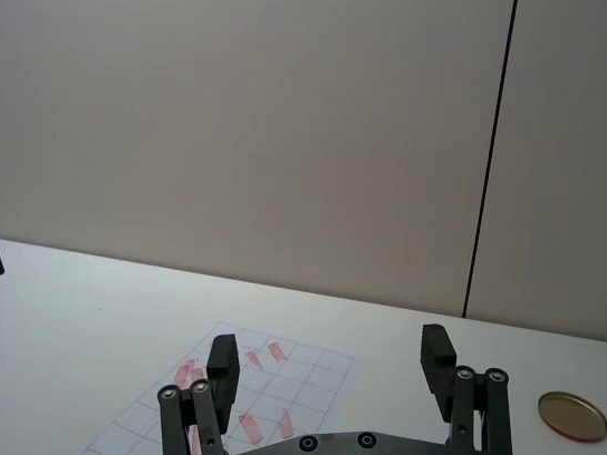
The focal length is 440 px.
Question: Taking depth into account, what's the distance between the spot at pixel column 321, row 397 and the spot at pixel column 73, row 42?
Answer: about 60.4 centimetres

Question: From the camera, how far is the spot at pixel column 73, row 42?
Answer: about 64.9 centimetres

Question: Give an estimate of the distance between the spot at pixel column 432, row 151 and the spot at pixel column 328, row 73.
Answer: about 16.4 centimetres

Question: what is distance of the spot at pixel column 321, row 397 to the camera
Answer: about 48.2 centimetres

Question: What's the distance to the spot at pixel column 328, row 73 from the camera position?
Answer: about 55.4 centimetres

